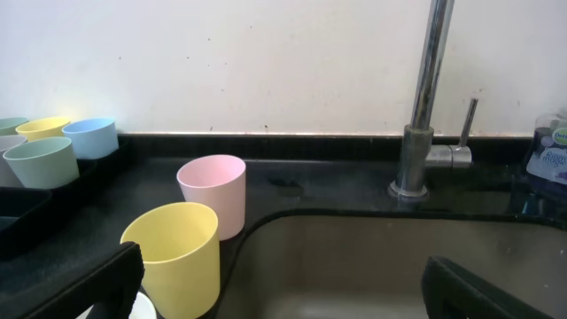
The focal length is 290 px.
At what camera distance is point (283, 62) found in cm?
48.7

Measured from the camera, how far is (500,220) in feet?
1.249

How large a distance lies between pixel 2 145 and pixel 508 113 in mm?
822

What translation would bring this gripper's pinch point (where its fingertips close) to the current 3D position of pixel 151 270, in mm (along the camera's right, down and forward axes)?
(-100, 52, 120)

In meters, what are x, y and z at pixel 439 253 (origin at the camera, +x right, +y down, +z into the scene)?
(0.204, 0.119, 0.376)

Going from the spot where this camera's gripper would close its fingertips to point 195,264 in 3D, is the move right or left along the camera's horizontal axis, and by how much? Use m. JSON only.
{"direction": "left", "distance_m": 0.070}

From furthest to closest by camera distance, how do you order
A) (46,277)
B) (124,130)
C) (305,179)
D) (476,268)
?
1. (124,130)
2. (305,179)
3. (476,268)
4. (46,277)

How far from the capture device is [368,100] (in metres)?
0.502

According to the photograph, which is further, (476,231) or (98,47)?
(98,47)

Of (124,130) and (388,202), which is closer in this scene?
(388,202)

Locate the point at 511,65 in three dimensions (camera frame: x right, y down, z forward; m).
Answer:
(0.367, -0.158, 0.462)

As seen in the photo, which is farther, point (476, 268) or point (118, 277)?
point (476, 268)

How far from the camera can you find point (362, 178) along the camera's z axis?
467 mm

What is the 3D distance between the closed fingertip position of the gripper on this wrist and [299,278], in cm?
31.4

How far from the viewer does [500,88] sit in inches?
18.80

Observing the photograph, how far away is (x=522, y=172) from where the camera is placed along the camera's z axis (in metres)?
0.472

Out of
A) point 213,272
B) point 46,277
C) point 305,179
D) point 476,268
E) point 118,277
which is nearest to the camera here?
point 118,277

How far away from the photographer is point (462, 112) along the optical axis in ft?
1.635

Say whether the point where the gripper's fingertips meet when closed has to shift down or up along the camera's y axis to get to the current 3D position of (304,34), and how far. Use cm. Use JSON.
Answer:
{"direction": "up", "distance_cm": 23.7}

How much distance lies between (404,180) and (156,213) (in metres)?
0.336

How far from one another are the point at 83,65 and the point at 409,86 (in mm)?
573

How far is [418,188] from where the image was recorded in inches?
16.70

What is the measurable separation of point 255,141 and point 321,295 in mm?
278

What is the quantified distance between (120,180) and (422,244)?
469 millimetres

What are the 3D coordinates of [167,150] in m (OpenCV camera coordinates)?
(-0.219, -0.024, 0.545)

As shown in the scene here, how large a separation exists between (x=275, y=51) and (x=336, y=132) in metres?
0.177

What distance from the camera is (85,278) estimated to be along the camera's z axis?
7.1 cm
